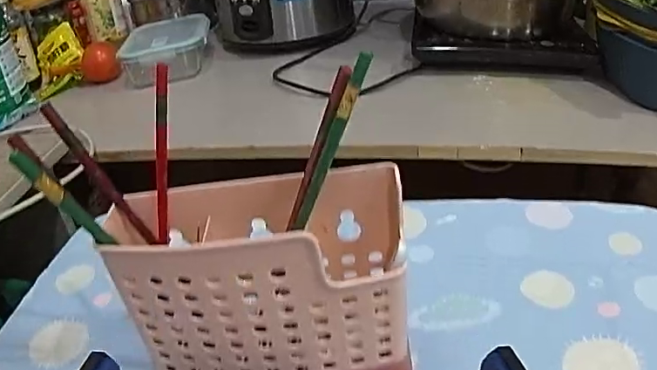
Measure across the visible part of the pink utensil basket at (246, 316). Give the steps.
True size ≈ 17.8 cm
Edges: (128, 309), (405, 275)
Size in pixels = √((405 − 128)² + (309 − 275)²) = 279 px
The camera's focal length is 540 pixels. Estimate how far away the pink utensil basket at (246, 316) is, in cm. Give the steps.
Distance from the camera = focal length × true size / size in pixels = 540 × 17.8 / 279 = 34.5 cm
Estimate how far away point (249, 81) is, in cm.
80.4
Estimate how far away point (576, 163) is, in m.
0.573
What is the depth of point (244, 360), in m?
0.354
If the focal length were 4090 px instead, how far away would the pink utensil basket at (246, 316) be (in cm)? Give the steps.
Distance from the camera = focal length × true size / size in pixels = 4090 × 17.8 / 279 = 260.9 cm
